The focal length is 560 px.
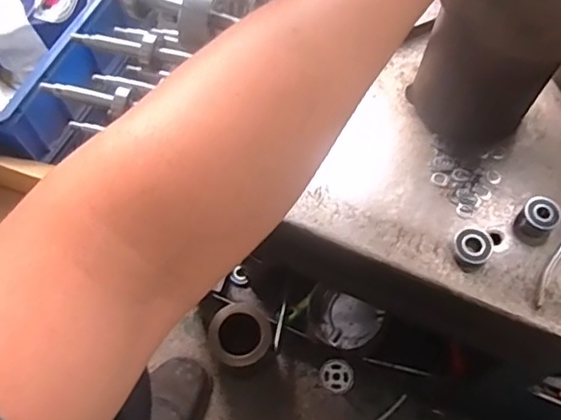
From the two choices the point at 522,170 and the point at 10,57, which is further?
the point at 10,57

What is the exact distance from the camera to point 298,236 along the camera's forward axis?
907 millimetres

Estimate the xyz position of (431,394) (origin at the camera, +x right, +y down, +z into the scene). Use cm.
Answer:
(23.0, 28.2, 86.9)

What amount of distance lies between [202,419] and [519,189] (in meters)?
0.581

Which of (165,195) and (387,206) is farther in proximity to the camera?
(387,206)

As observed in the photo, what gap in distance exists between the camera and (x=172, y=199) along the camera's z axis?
229 millimetres

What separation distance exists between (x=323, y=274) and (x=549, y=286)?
17.00 inches

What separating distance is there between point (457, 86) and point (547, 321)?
22.0cm

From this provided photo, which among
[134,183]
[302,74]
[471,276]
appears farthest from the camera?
[471,276]

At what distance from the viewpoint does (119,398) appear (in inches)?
9.63

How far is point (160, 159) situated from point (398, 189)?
0.356 m

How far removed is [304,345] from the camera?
0.906 meters

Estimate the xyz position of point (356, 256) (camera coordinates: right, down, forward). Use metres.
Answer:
(0.120, 0.074, 0.893)

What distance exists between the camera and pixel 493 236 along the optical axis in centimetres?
52.4

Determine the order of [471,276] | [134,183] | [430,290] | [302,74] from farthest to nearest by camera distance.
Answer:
[430,290] > [471,276] > [302,74] > [134,183]

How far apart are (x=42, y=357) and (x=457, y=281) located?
389mm

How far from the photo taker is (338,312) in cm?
90.5

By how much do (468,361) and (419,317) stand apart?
0.315 feet

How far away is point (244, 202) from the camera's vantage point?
0.250 m

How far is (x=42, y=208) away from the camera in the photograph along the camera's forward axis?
224 mm

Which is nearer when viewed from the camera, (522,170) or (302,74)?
(302,74)

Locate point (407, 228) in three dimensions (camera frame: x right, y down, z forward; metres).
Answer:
(0.117, 0.017, 0.526)

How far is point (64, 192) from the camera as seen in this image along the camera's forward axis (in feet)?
0.738
